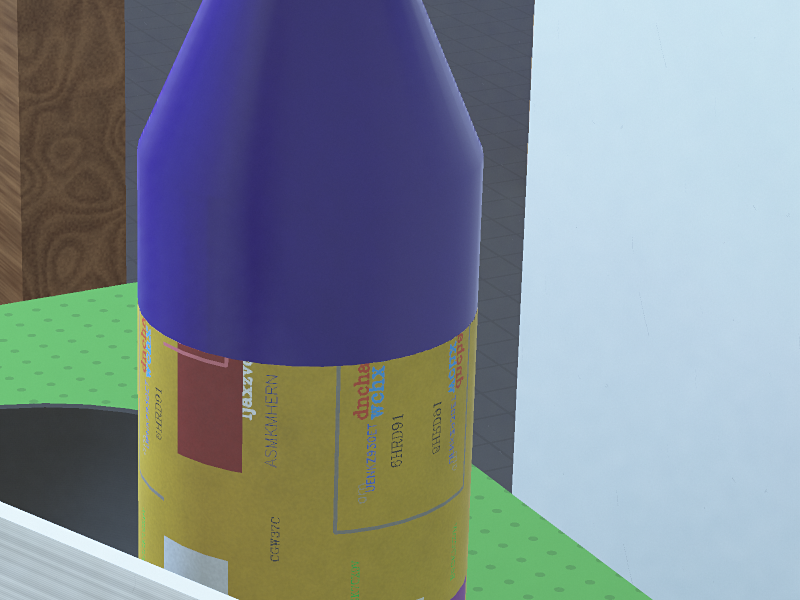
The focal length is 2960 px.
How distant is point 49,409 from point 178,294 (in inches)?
9.55

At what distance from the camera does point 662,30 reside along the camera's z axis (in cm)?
106.4

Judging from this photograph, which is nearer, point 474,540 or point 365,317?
point 365,317

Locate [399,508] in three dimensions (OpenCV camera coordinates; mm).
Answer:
(0, 46, 646)

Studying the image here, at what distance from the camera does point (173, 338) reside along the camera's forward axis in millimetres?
638

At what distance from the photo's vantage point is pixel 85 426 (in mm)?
867

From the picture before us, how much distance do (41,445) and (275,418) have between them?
0.25 metres

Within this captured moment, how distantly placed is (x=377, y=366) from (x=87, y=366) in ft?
1.28

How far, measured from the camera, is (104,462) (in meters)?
0.86

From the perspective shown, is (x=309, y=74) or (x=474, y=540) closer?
(x=309, y=74)

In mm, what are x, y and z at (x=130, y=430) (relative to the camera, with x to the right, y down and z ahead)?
(-79, 38, 864)

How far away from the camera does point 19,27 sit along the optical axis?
1944 millimetres

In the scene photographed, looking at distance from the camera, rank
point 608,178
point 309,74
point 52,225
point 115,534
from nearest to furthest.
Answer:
1. point 309,74
2. point 115,534
3. point 608,178
4. point 52,225

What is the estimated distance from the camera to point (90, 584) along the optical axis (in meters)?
0.61

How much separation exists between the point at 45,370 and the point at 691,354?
240mm

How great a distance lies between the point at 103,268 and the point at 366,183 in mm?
1435

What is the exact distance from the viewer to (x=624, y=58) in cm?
108.9

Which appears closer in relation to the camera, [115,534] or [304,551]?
[304,551]

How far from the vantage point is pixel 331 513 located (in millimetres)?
640

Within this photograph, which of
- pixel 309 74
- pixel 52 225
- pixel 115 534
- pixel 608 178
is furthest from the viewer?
pixel 52 225

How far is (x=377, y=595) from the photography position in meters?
0.65

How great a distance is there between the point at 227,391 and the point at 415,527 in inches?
2.12

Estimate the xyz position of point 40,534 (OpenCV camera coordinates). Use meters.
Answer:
(-0.075, 0.049, 0.617)
